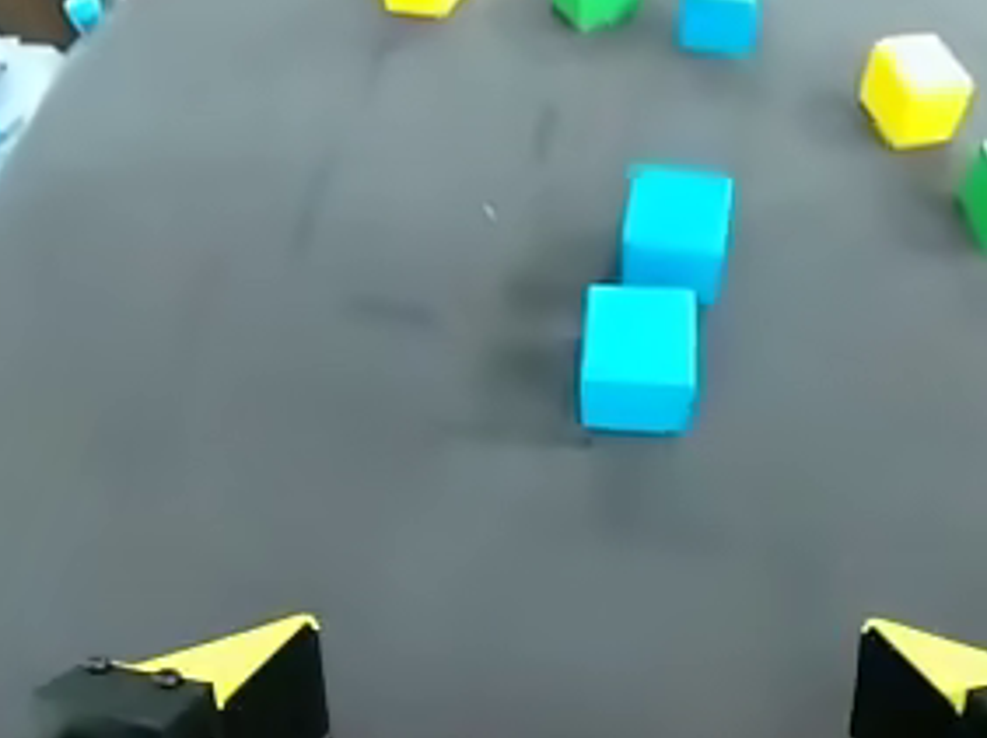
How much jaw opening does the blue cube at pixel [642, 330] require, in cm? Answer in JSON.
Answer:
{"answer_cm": 2.9}
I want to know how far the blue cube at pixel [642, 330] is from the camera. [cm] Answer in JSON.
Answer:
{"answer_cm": 19.7}
